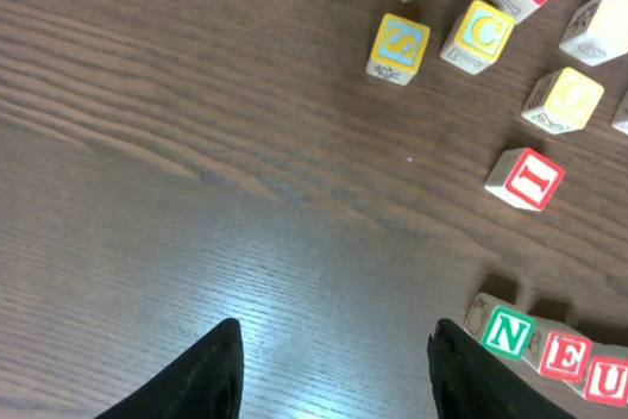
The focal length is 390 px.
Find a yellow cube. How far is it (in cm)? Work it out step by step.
Pixel: (559, 108)
Endpoints: (546, 130), (579, 73)
Span in the image = sqrt((579 - 546)**2 + (130 - 73)**2) = 66 px
Actual span ~ 4.0 cm
Depth = focal length * actual span / span in the image = 390 * 4.0 / 66 = 23.6 cm
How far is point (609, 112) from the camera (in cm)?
27.1
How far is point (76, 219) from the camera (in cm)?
26.5
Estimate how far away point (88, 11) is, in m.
0.255
